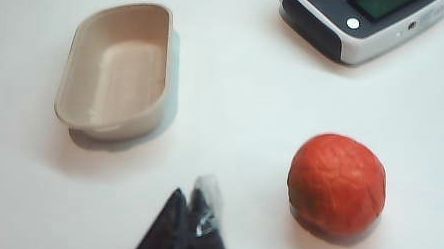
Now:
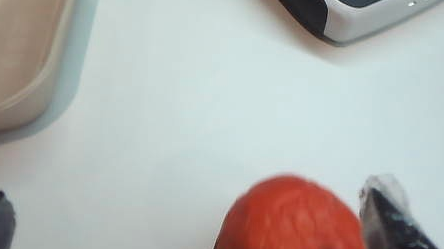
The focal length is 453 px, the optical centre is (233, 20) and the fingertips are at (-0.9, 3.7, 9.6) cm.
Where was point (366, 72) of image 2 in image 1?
[372, 83]
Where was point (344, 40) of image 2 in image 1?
[355, 62]
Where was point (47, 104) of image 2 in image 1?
[160, 120]
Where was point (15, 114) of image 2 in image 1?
[147, 122]
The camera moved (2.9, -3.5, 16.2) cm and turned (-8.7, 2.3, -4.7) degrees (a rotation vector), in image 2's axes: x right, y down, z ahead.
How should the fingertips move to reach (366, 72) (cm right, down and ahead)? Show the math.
In image 1: (372, 83)
Lens distortion: small
With the camera's turn undone = (372, 83) rotated by (8.7, -2.3, 4.7) degrees = (348, 24)
Disparity in y = 24 - 72 = -48 px
Pixels from centre = 24 - 20 = 4 px
Depth = (focal length * move down - pixels from centre * move ahead) / disparity = (453 * (-3.5) - 4 * 16.2) / (-48) = (-1585.5 - 64.8) / (-48) = -1650.3 / (-48) = 34.4 cm
Right of the camera = (x - centre x) * depth / focal length = (366 - 233) * 34.4 / 453 = 10.1 cm
Down from the camera = (y - centre y) * depth / focal length = (72 - 20) * 34.4 / 453 = 3.9 cm
Offset = (right, down, depth) - fingertips = (10.1, 3.9, 34.4) - (-0.9, 3.7, 9.6) = (11.0, 0.2, 24.8) cm
Between the fingers? no
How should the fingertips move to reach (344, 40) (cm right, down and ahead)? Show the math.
In image 1: (355, 62)
Lens distortion: small
With the camera's turn undone = (355, 62) rotated by (8.7, -2.3, 4.7) degrees = (334, 2)
Disparity in y = 2 - 40 = -38 px
Pixels from centre = 2 - 20 = -18 px
Depth = (focal length * move down - pixels from centre * move ahead) / disparity = (453 * (-3.5) - (-18) * 16.2) / (-38) = (-1585.5 - (-291.6)) / (-38) = -1293.9 / (-38) = 34.1 cm
Right of the camera = (x - centre x) * depth / focal length = (344 - 233) * 34.1 / 453 = 8.4 cm
Down from the camera = (y - centre y) * depth / focal length = (40 - 20) * 34.1 / 453 = 1.5 cm
Offset = (right, down, depth) - fingertips = (8.4, 1.5, 34.1) - (-0.9, 3.7, 9.6) = (9.3, -2.2, 24.5) cm
Between the fingers? no
